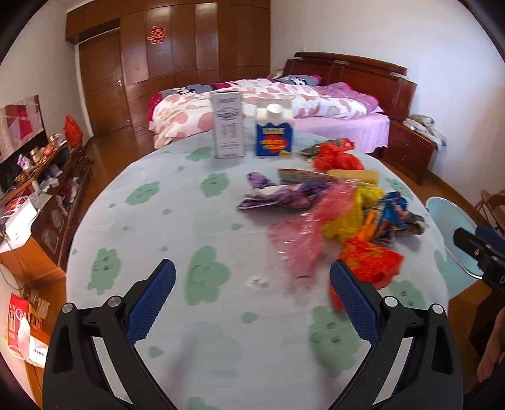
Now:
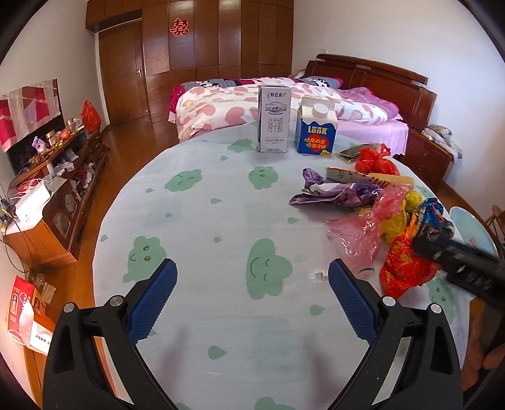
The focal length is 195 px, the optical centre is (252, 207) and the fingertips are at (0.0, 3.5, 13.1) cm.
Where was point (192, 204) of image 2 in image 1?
[146, 216]
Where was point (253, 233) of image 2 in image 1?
[197, 242]
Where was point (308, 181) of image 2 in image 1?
[254, 185]
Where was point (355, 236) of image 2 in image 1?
[292, 241]
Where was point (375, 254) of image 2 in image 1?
[317, 259]
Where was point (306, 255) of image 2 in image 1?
[246, 261]
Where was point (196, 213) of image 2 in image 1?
[149, 225]
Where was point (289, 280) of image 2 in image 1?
[226, 286]
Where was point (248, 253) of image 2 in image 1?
[190, 260]
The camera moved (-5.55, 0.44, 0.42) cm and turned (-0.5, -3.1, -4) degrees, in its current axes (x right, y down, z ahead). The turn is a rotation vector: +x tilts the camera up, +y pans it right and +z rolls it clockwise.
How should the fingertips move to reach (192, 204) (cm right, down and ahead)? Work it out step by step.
In image 1: (146, 216)
Lens distortion: too large to triangulate
Estimated depth ≈ 24.5 cm
Right of the camera ≈ -7.9 cm
Down from the camera ≈ -0.3 cm
From the fingertips = (right, down, depth) - fingertips = (-7.9, -0.3, 24.5) - (0.0, 3.5, 13.1) = (-7.9, -3.8, 11.4) cm
Is that point where the fingertips would close? no
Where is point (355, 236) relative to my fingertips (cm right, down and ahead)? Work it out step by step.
In image 1: (292, 241)
Lens distortion: too large to triangulate
Estimated depth ≈ 16.6 cm
Right of the camera ≈ 9.8 cm
Down from the camera ≈ 2.8 cm
From the fingertips = (right, down, depth) - fingertips = (9.8, 2.8, 16.6) - (0.0, 3.5, 13.1) = (9.8, -0.7, 3.5) cm
Is that point where the fingertips would close? no
